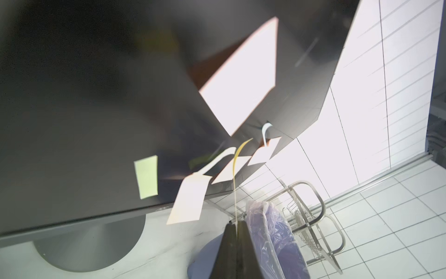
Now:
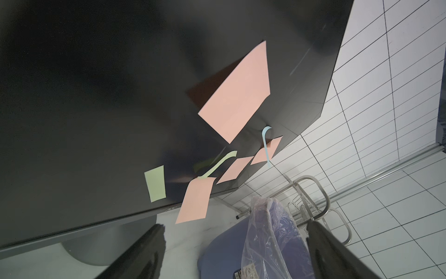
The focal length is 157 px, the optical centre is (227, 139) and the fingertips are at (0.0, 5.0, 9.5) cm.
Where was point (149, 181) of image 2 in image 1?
[139, 173]
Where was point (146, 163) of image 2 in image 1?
[137, 151]
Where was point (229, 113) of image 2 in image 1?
[232, 100]
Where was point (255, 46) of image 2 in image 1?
[265, 23]
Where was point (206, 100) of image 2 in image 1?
[209, 76]
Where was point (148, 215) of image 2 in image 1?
[136, 214]
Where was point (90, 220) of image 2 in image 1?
[76, 215]
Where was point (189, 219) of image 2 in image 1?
[181, 220]
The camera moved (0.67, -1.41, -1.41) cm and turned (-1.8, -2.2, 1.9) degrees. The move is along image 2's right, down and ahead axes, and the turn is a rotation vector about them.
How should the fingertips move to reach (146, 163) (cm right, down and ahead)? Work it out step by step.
Match in image 1: (137, 151)
Lens distortion: small, but non-square pixels can throw off triangulation
Estimated depth ≈ 15.1 cm
Right of the camera = (x − centre x) × depth / focal length = (146 − 227) × 15.1 / 157 = -7.8 cm
Down from the camera = (y − centre y) × depth / focal length = (163 − 139) × 15.1 / 157 = 2.3 cm
From the fingertips = (right, down, depth) − fingertips = (-7.8, 2.3, 15.1) − (0.0, 5.0, 9.5) = (-7.8, -2.7, 5.6) cm
Between the fingers? no
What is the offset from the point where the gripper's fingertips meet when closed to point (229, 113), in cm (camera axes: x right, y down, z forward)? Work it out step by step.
Match in image 1: (232, 100)
Lens distortion: small
Without the rotation = (232, 100) rotated by (1.8, 2.2, -1.9) degrees = (237, 94)
Disparity in y = 94 − 113 = -19 px
Pixels from centre = 94 − 139 = -45 px
Depth = (focal length × move down − pixels from centre × move ahead) / disparity = (157 × (-1.41) − (-45) × (-1.41)) / (-19) = (-221.37 − 63.45) / (-19) = -284.82 / (-19) = 15.0 cm
Right of the camera ≈ 0.2 cm
Down from the camera ≈ -2.3 cm
From the fingertips = (right, down, depth) − fingertips = (0.2, -2.3, 15.0) − (0.0, 5.0, 9.5) = (0.2, -7.3, 5.5) cm
Between the fingers? no
